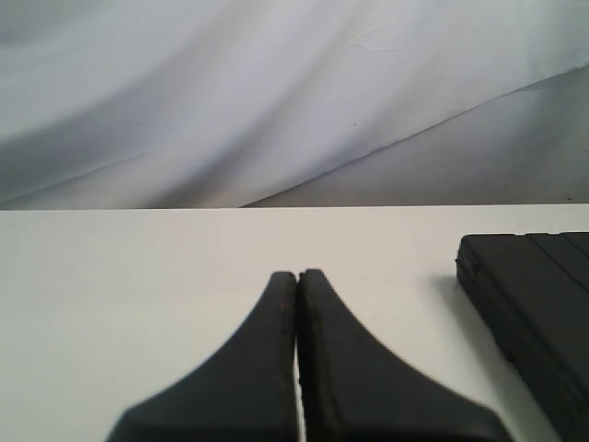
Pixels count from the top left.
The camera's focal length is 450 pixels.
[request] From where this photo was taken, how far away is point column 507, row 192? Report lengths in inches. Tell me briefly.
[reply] Point column 507, row 192 sits 40 inches from the camera.
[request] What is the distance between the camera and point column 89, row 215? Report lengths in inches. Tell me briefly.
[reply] Point column 89, row 215 appears at a camera distance of 27 inches.
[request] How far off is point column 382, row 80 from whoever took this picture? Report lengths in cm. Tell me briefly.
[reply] The z-distance from the camera to point column 382, row 80 is 90 centimetres.
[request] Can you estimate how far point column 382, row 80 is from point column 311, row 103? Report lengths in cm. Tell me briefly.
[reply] Between point column 311, row 103 and point column 382, row 80, the distance is 15 centimetres.
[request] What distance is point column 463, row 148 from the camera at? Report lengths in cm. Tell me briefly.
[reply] The z-distance from the camera to point column 463, row 148 is 96 centimetres.
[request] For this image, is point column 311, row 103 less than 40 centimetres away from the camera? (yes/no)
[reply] No.
